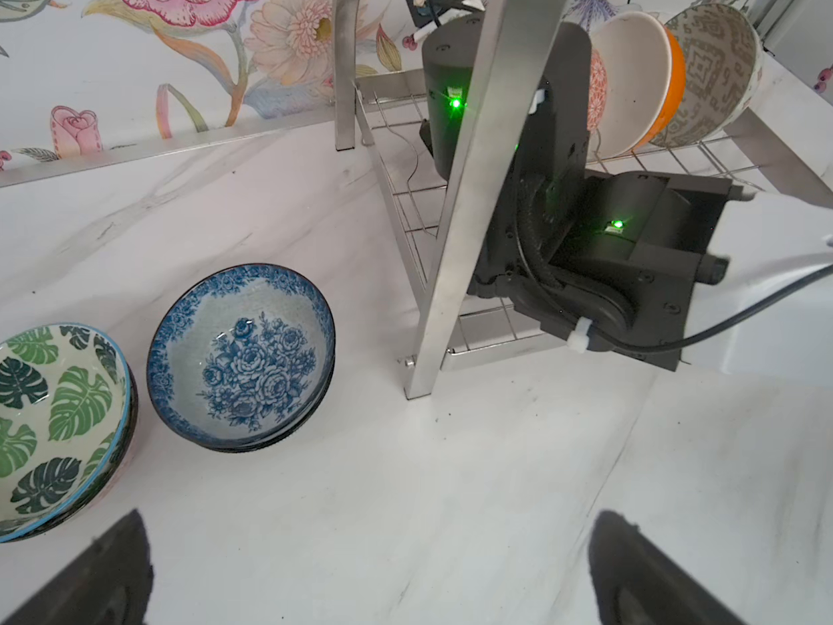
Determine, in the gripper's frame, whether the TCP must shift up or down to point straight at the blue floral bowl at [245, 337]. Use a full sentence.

In the gripper's frame, the vertical direction toward the blue floral bowl at [245, 337] is down.

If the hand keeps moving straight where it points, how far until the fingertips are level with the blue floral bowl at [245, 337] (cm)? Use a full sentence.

The remaining forward travel before the fingers are even with the blue floral bowl at [245, 337] is 21.5 centimetres.

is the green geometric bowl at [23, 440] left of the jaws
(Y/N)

Y

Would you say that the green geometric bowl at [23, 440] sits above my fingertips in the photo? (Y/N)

Y.

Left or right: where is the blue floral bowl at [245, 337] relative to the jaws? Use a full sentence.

The lateral correction needed for the blue floral bowl at [245, 337] is to the left.

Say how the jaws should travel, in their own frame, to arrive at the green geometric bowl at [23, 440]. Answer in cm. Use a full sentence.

The fingertips will meet the green geometric bowl at [23, 440] after a gripper-frame move of 23.1 centimetres to the left, 13.4 centimetres down and 16.1 centimetres forward.

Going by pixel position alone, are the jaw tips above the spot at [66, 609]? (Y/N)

Y.

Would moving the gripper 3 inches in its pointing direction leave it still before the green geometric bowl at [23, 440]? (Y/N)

Y

